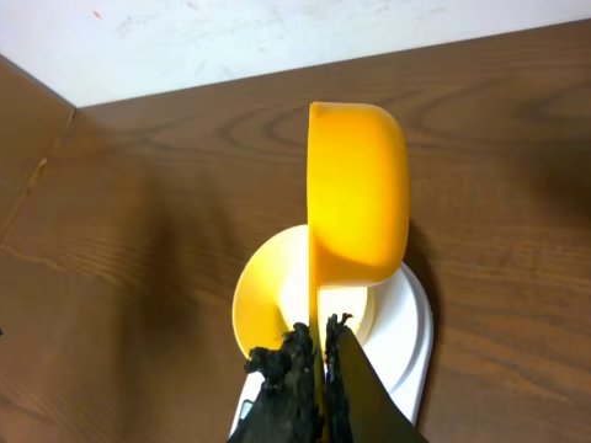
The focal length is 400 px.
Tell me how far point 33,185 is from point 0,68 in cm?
23.1

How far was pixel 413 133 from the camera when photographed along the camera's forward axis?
1.361ft

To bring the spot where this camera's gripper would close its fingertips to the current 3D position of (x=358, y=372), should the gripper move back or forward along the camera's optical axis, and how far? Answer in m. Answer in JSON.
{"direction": "back", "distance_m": 0.022}

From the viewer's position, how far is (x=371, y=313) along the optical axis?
29.9 cm

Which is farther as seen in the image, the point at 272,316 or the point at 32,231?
the point at 32,231

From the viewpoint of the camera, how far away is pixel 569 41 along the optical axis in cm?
36.9

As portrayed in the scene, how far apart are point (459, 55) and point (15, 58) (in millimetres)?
822

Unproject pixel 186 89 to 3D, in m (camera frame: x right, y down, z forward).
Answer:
(-0.187, -0.229, 0.694)

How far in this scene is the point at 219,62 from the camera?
604 millimetres

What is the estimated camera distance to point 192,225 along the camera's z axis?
0.531 meters

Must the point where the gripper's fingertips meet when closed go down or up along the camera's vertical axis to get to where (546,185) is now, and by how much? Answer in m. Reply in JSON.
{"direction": "up", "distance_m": 0.065}

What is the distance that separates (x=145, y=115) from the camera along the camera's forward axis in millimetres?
728

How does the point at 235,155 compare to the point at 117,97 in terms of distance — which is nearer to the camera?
the point at 235,155

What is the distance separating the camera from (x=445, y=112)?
407 millimetres

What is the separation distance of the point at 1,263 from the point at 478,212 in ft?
2.699

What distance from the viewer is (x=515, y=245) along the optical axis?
317 mm

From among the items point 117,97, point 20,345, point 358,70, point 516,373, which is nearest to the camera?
point 516,373

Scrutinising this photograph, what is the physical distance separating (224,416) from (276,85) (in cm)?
42.5

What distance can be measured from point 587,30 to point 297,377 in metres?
0.452

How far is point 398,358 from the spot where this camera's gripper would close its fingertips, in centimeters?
22.0

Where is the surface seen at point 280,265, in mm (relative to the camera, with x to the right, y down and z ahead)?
(-13, 38, 349)

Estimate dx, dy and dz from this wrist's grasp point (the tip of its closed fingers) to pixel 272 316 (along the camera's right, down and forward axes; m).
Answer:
(-0.022, 0.047, 0.250)

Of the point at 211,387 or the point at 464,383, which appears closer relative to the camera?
the point at 464,383

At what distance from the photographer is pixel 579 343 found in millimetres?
269

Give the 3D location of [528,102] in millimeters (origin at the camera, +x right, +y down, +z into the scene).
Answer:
(219, -111, 364)

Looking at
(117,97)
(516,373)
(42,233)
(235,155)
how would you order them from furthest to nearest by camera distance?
1. (117,97)
2. (42,233)
3. (235,155)
4. (516,373)

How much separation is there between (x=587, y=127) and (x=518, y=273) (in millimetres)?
143
